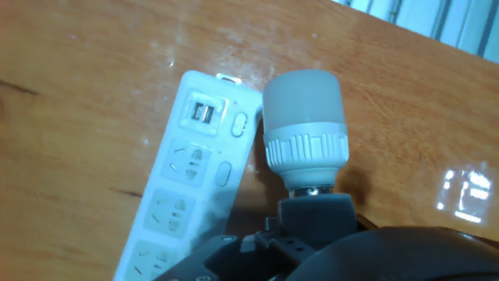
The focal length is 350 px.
**Looking at this photo, which side of the bulb at column 306, row 137 holds the socket at column 168, row 215, right or left?**
left

**If the gripper were lined up over the socket at column 168, row 215 but meant to reach the bulb at column 306, row 137, which way should it shift in the image, right or left?**
right

**If two balls were rolled at equal speed straight from the camera, one to the socket at column 168, row 215 and one to the bulb at column 306, row 137, which object would be hit later, the bulb at column 306, row 137 or the socket at column 168, row 215?**
the socket

**Towing the bulb at column 306, row 137 and the socket at column 168, row 215 away from the lens together, is the socket at column 168, row 215 the trailing one?**
no

